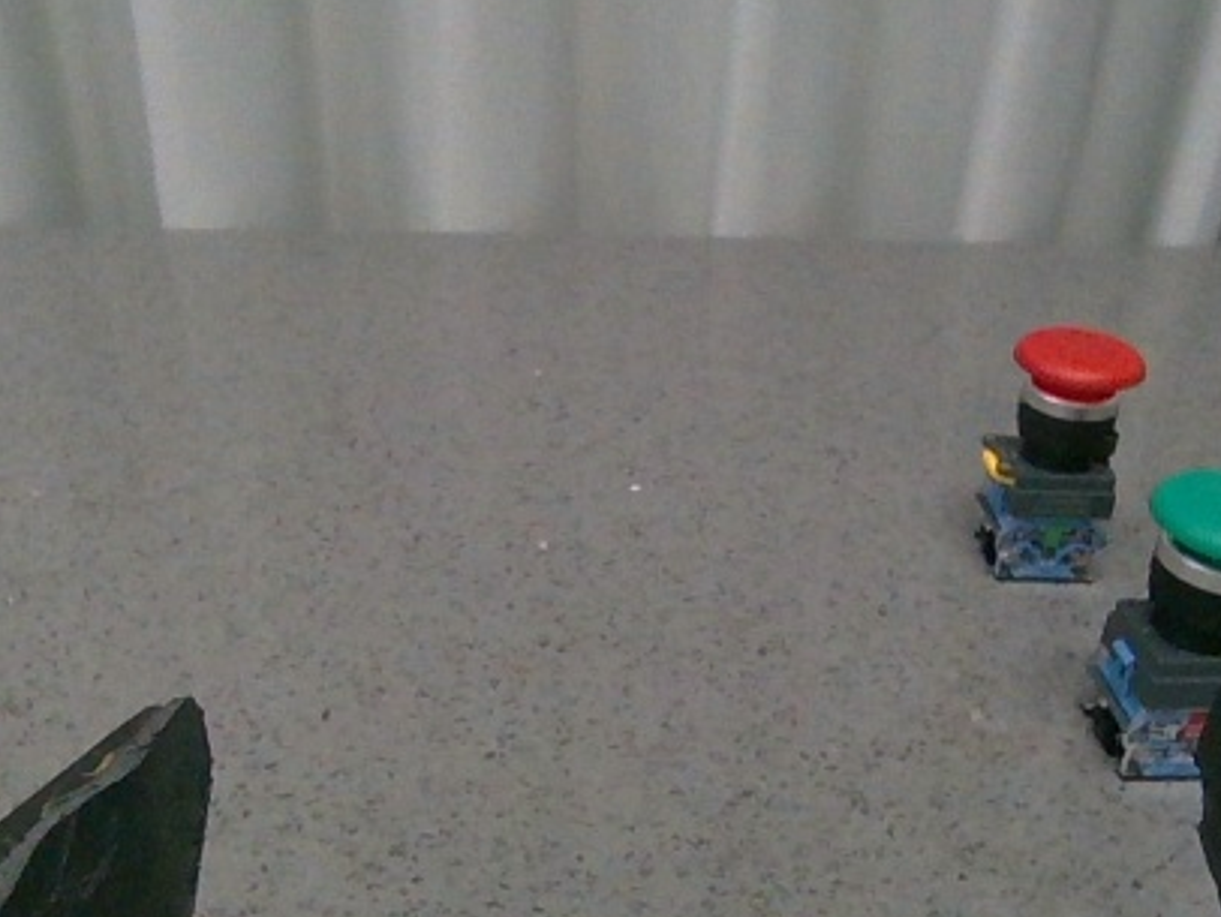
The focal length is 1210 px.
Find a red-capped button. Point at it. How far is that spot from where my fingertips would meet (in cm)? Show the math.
Where the fingertips would meet: pixel (678, 727), depth ≈ 10.2 cm
Red-capped button: pixel (1078, 365), depth ≈ 35.2 cm
Ahead = object depth - fingertip depth = 35.2 - 10.2 = 25.0 cm
Right of the fingertips ≈ 14.0 cm
Down from the fingertips ≈ -5.4 cm
Straight-line distance = √(ahead² + right² + down²) = √(25.0² + 14.0² + (-5.4)²) = 29.2 cm
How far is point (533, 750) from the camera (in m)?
0.316
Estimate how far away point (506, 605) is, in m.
0.373
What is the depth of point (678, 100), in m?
0.657
